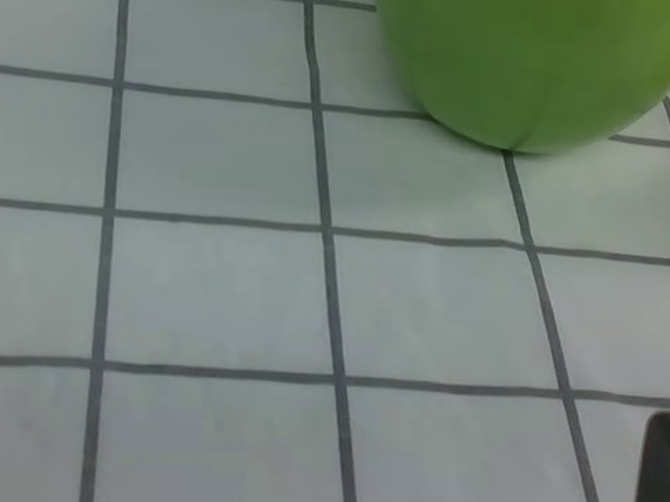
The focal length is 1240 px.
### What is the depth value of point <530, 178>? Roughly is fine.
29 centimetres

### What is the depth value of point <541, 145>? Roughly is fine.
29 centimetres

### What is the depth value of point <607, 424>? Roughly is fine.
25 centimetres

